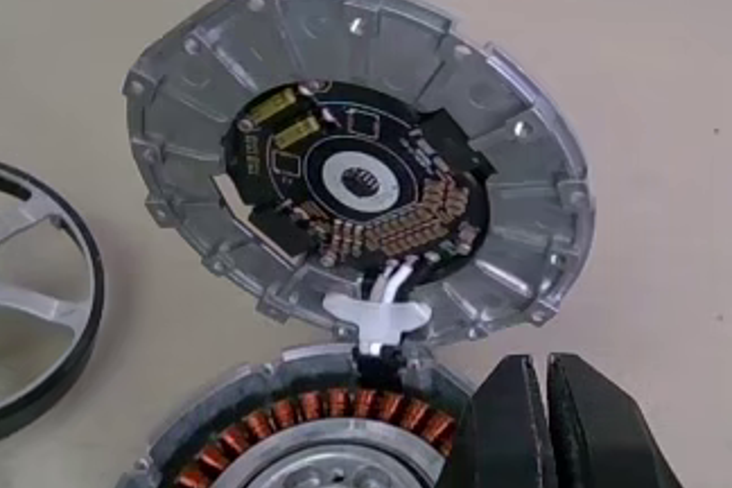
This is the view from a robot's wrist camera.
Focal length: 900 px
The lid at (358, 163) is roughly 9.0 centimeters across.
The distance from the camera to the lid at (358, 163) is 17.1 centimeters.
